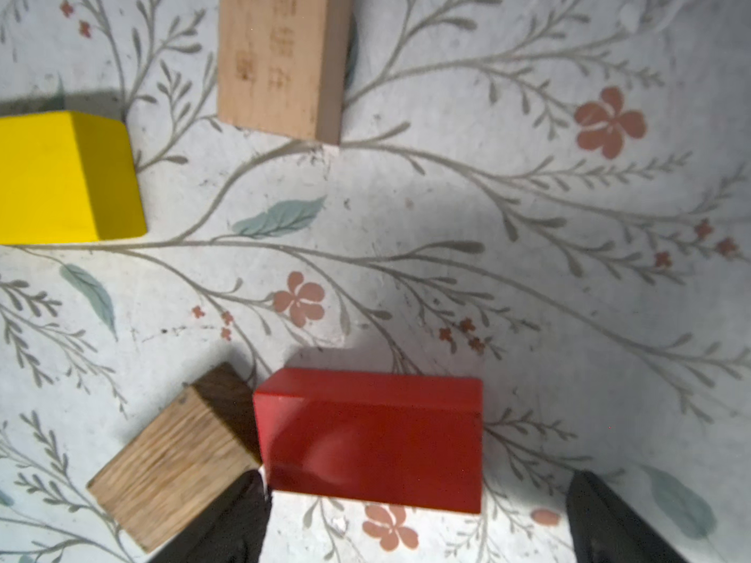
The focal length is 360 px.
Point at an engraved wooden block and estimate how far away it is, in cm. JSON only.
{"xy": [286, 14], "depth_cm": 7.4}
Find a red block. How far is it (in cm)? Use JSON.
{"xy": [360, 435], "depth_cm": 9.1}
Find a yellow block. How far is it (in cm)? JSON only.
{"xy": [30, 177], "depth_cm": 9.1}
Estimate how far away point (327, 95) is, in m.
0.080
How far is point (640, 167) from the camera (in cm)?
8.2
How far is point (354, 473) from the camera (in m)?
0.094
